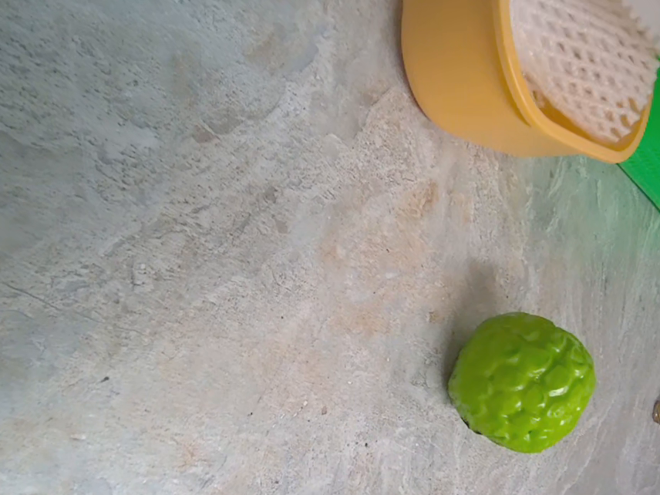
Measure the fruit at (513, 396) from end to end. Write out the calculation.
Physical size ≈ 6.5 cm
Edge pixels: (491, 439), (553, 323)
Apparent size = √((553 - 491)² + (439 - 323)²) = 132 px
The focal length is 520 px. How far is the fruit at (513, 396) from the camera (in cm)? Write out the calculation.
Distance from the camera = focal length × physical size / apparent size = 520 × 6.5 / 132 = 25.6 cm
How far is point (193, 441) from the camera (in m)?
0.20
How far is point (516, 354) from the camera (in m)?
0.26
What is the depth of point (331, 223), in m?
0.23
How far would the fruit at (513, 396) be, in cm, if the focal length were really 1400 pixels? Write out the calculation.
Distance from the camera = focal length × physical size / apparent size = 1400 × 6.5 / 132 = 68.9 cm
